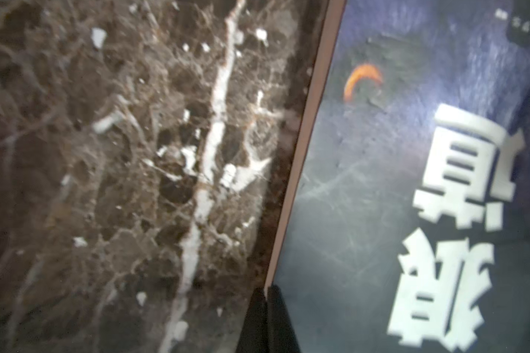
The book at x=465, y=93 lies roughly 11.0 cm from the fingertips.
